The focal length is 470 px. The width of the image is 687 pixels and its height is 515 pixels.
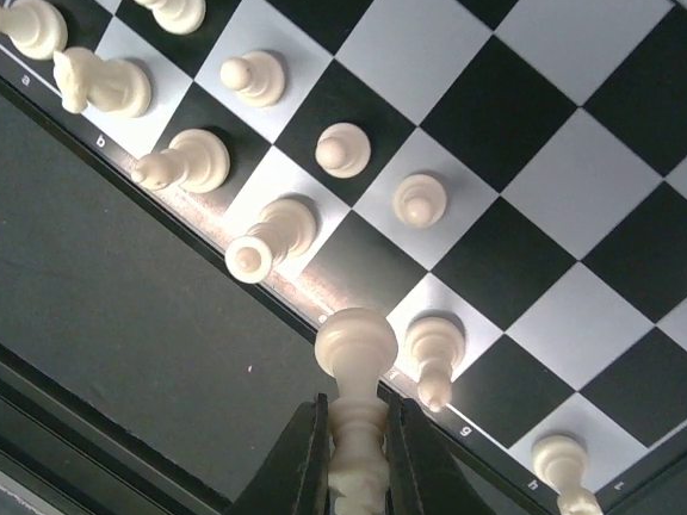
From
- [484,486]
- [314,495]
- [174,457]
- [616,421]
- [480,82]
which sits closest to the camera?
[314,495]

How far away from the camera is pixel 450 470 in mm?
63

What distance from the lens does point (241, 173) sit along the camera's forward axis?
149mm

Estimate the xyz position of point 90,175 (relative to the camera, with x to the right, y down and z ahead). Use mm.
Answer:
(-96, -31, 175)

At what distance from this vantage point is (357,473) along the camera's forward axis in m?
0.077

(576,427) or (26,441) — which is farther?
(26,441)

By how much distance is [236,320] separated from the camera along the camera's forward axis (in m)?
0.182

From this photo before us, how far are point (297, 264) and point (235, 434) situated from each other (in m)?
0.090

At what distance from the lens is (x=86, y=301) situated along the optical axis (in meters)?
0.191

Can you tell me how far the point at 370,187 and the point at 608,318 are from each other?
0.275ft

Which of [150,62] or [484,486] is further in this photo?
[484,486]

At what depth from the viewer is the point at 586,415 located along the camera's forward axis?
0.501ft

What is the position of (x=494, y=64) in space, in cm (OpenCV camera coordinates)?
(4.2, -5.3, 12.9)

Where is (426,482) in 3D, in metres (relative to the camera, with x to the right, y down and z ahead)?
(0.011, 0.029, 0.060)

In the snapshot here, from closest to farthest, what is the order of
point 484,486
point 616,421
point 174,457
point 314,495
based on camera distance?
1. point 314,495
2. point 616,421
3. point 484,486
4. point 174,457

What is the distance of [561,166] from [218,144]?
0.332 feet

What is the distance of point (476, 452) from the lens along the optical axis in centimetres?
16.3

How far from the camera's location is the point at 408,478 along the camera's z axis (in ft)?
0.201

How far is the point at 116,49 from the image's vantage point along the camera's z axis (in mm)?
145

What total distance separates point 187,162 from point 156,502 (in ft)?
0.554

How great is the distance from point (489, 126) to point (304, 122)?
0.054m

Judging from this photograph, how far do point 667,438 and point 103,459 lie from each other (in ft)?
0.749

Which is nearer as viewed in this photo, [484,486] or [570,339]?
[570,339]
